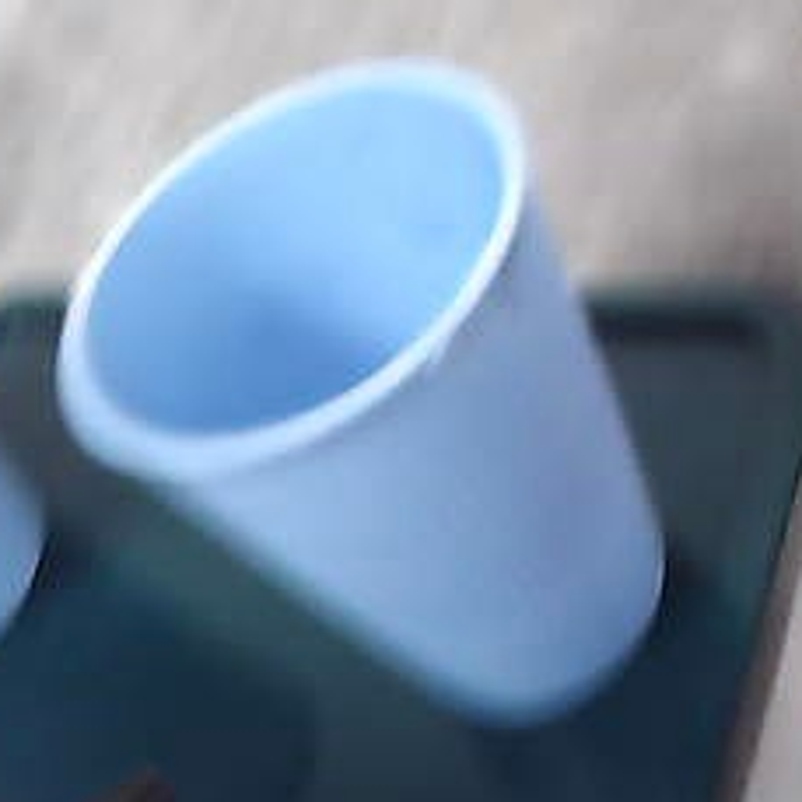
the blue cup at column 330, row 334 camera depth: 32 cm
longest extent of the blue cup at column 330, row 334: 11 cm
